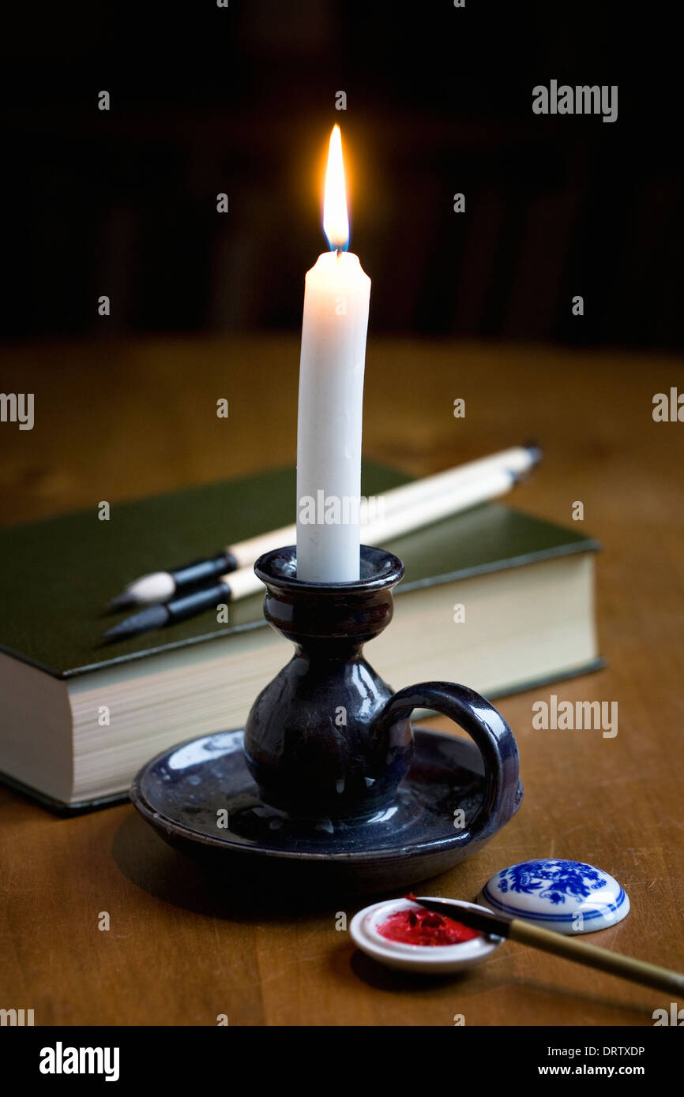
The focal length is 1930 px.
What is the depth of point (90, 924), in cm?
64.9
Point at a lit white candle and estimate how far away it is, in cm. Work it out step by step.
Location: (332, 396)
Endpoints: (326, 581), (336, 126)
Apparent span = sqrt((336 - 326)**2 + (581 - 126)**2) = 455 px
Physical span ~ 14.8 cm
Depth = focal length * physical span / apparent span = 1930 * 14.8 / 455 = 62.8 cm
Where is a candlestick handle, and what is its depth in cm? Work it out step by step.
Location: (482, 739)
Endpoints: (421, 683), (515, 809)
Apparent span = sqrt((515 - 421)**2 + (809 - 683)**2) = 157 px
Physical span ~ 5.2 cm
Depth = focal length * physical span / apparent span = 1930 * 5.2 / 157 = 63.9 cm
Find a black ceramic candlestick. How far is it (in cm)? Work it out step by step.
Location: (335, 757)
Endpoints: (147, 820), (493, 708)
Apparent span = sqrt((493 - 147)**2 + (820 - 708)**2) = 364 px
Physical span ~ 12.3 cm
Depth = focal length * physical span / apparent span = 1930 * 12.3 / 364 = 65.2 cm
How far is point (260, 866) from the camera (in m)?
0.627
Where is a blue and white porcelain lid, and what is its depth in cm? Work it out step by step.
Location: (557, 895)
Endpoints: (483, 888), (628, 903)
Apparent span = sqrt((628 - 483)**2 + (903 - 888)**2) = 146 px
Physical span ~ 4.8 cm
Depth = focal length * physical span / apparent span = 1930 * 4.8 / 146 = 63.5 cm
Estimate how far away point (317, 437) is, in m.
0.631
